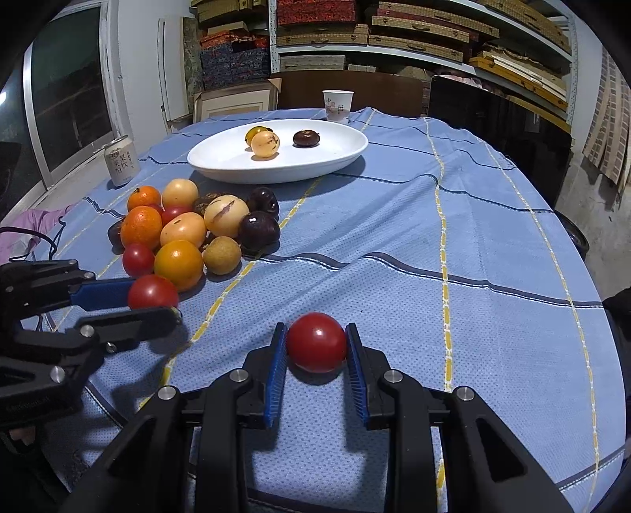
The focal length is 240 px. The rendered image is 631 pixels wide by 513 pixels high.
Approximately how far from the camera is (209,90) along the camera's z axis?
1.240 m

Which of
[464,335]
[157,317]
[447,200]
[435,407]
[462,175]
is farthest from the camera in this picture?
[462,175]

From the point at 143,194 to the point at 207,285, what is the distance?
0.159m

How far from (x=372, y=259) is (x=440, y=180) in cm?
19.2

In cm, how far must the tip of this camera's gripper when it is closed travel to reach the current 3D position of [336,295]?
3.5

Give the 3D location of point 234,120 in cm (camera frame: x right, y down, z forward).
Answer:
(-24.7, -44.2, 59.4)

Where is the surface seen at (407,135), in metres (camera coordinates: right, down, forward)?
(0.197, -0.293, 0.447)

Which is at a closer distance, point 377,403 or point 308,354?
point 377,403

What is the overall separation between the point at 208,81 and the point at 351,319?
1.941 meters

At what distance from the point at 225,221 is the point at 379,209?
141 mm

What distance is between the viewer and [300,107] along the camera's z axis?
1206 mm

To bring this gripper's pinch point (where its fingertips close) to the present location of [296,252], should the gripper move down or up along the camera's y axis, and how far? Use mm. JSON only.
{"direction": "up", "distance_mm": 49}

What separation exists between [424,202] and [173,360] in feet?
0.882

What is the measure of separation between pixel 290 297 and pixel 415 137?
47.9 centimetres

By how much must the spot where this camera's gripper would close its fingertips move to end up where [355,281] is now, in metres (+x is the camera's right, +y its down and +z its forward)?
(0.025, -0.028, 0.033)

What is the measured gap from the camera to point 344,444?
0.093 meters

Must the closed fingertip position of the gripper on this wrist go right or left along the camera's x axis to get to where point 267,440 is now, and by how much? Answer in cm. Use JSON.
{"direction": "left", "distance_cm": 2.5}

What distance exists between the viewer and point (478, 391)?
106 millimetres

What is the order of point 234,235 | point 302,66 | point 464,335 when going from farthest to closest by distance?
point 302,66 > point 234,235 > point 464,335

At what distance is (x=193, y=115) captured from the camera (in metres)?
1.280

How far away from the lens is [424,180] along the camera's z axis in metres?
0.258

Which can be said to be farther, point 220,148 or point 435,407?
point 220,148

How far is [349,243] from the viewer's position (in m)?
0.191

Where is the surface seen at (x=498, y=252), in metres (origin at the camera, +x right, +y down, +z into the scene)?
(0.175, -0.016, 0.187)

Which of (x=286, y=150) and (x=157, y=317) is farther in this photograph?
(x=286, y=150)

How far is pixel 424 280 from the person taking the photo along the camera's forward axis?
16.8 cm

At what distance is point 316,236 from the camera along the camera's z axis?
0.205m
